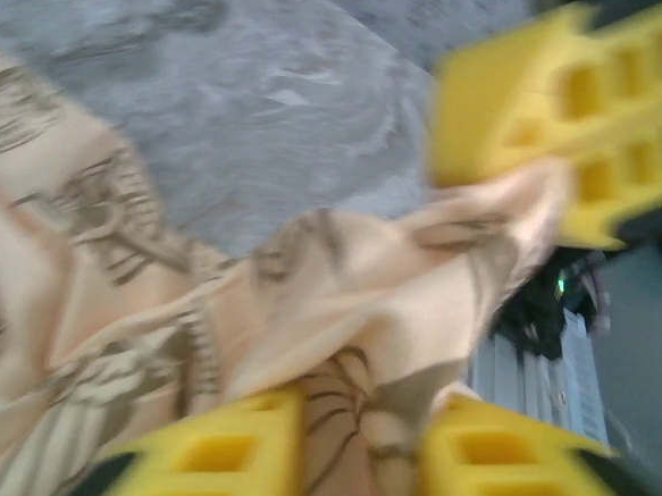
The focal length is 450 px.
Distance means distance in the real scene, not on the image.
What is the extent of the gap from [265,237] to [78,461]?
15.8 cm

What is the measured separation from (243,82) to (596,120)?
309 millimetres

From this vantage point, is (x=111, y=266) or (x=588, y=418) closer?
(x=111, y=266)

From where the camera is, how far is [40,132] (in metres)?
0.23

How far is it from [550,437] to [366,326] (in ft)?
0.11

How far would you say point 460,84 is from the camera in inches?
3.70

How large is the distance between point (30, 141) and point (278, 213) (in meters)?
0.14

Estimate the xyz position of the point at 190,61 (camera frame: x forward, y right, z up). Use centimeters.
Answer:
(33.0, -10.4, 13.8)

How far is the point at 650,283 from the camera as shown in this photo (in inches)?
20.93

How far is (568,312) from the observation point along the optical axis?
1.317 feet

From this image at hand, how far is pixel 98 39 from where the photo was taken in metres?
0.29

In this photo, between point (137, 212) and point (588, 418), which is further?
point (588, 418)

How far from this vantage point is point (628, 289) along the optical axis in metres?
0.49

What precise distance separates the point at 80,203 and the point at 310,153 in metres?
0.17

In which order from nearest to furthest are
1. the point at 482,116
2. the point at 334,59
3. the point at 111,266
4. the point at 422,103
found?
the point at 482,116
the point at 111,266
the point at 334,59
the point at 422,103

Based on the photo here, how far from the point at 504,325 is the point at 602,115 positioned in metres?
0.28

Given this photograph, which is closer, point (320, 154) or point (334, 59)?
point (320, 154)

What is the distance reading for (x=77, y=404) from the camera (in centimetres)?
14.3

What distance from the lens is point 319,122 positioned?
370mm

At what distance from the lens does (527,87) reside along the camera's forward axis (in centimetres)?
8.0

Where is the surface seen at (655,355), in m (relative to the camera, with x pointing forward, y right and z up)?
(0.439, 0.330, -0.110)

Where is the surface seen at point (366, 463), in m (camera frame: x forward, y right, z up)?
(0.076, 0.006, -0.037)

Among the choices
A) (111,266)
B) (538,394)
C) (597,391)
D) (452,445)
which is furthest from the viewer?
(597,391)
